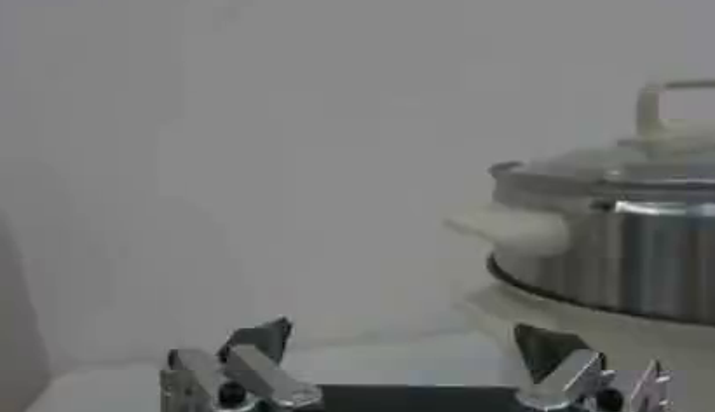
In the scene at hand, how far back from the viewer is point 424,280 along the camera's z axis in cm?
69.2

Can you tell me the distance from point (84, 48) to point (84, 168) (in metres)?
0.129

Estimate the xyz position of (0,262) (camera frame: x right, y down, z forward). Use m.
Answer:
(-0.389, 0.062, 0.641)

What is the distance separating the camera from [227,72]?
63.5 centimetres

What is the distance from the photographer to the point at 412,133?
26.22 inches

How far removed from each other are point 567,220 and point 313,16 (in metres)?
0.415

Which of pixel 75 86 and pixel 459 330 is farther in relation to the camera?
pixel 459 330

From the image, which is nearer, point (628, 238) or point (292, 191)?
point (628, 238)

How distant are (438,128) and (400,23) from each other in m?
0.127

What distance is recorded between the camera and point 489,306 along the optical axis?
0.380 meters

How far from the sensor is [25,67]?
2.012 feet

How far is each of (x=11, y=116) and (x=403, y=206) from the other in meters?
0.438

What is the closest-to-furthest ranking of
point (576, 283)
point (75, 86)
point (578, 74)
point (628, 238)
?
point (628, 238)
point (576, 283)
point (75, 86)
point (578, 74)

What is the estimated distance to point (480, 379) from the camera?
0.573 m

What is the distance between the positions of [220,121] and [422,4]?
0.263 metres

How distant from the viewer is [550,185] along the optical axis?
13.03 inches

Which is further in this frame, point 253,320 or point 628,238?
point 253,320

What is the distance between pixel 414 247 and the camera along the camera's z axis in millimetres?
686

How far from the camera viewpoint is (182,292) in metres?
0.666

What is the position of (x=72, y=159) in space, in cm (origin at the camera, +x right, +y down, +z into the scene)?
(-30.9, -5.1, 63.3)

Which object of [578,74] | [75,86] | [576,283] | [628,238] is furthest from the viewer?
[578,74]

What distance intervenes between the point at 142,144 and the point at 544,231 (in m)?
0.470

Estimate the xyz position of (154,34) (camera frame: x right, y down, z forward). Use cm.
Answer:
(-21.9, -18.6, 62.1)
